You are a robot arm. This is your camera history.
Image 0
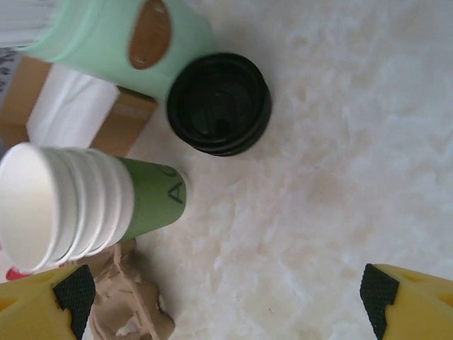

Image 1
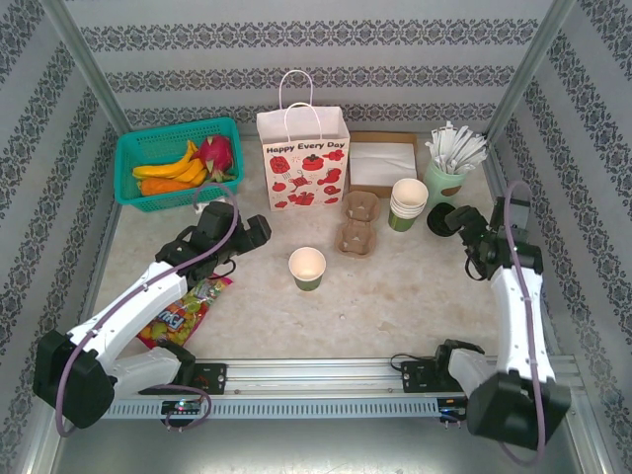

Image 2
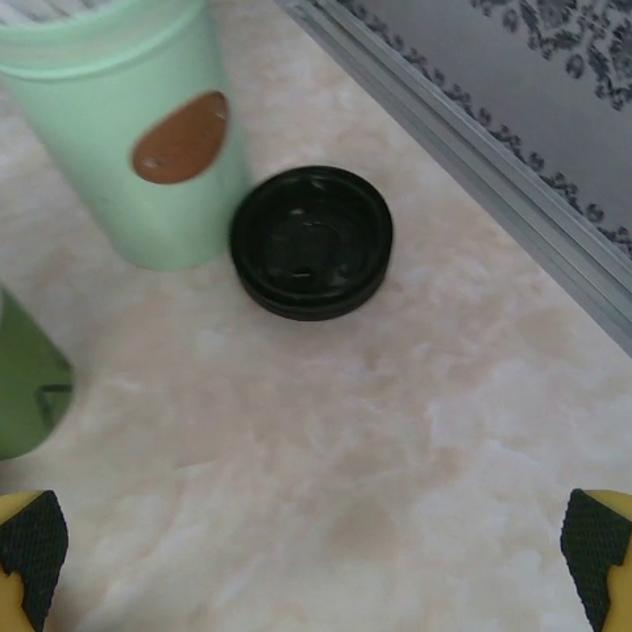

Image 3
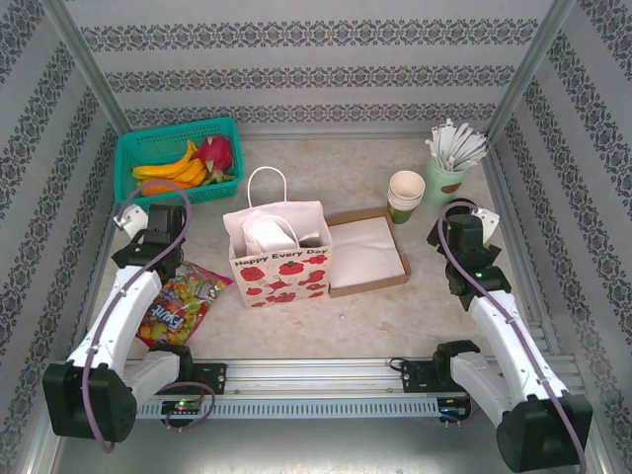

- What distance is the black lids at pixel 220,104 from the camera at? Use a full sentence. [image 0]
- Seen from the camera, the black lids at pixel 220,104 lie at a depth of 25.9 centimetres.
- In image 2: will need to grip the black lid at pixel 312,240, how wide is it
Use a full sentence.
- The black lid at pixel 312,240 has a width of 8.8 centimetres.
